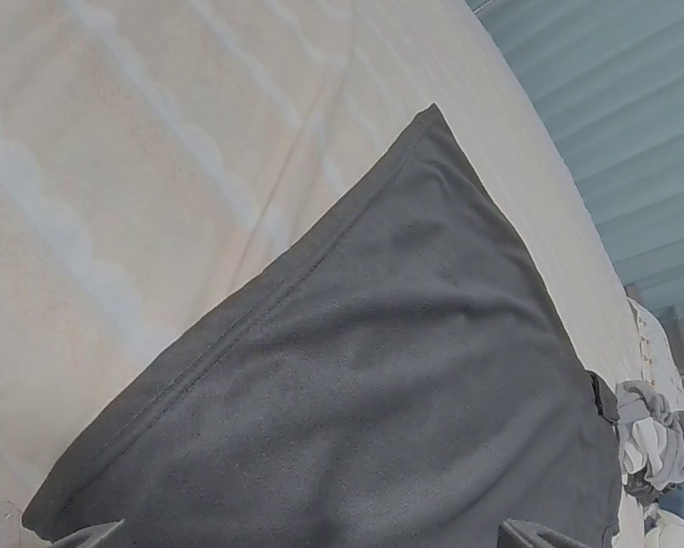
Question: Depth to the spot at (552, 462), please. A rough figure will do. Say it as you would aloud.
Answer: thirty-four centimetres

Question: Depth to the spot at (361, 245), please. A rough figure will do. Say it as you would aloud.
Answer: twenty-two centimetres

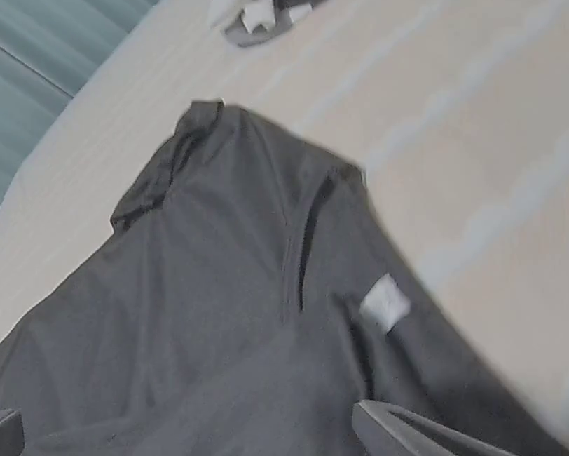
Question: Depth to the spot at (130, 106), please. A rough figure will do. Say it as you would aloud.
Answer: fifty-eight centimetres

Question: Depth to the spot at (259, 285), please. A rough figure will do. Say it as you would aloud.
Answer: twenty-two centimetres

